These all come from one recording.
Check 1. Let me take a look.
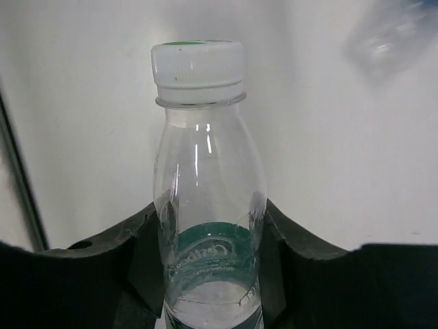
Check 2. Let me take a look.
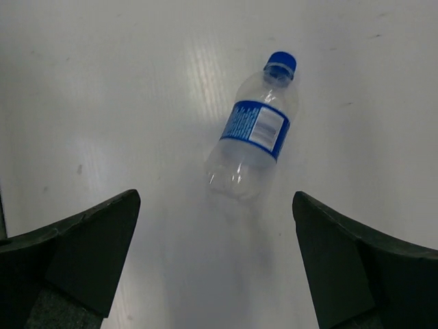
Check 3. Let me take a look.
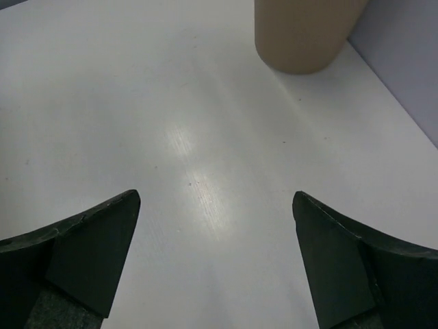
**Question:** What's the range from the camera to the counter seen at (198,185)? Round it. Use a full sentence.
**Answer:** Measured from the camera, the counter seen at (198,185) is 42cm away.

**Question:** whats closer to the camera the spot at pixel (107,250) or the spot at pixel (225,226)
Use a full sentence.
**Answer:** In this photo, of the spot at pixel (107,250) and the spot at pixel (225,226), the one closer to the camera is the spot at pixel (107,250).

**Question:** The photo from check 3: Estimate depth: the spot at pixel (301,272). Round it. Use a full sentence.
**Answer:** The camera sees the spot at pixel (301,272) at a depth of 37cm.

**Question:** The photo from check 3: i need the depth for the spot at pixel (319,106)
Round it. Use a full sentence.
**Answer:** The photo places the spot at pixel (319,106) at a depth of 46cm.

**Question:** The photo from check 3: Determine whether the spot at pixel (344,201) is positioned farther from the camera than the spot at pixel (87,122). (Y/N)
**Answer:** N.

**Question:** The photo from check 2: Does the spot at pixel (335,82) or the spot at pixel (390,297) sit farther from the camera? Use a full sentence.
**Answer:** Looking at the spot at pixel (335,82) and the spot at pixel (390,297), the one further back is the spot at pixel (335,82).

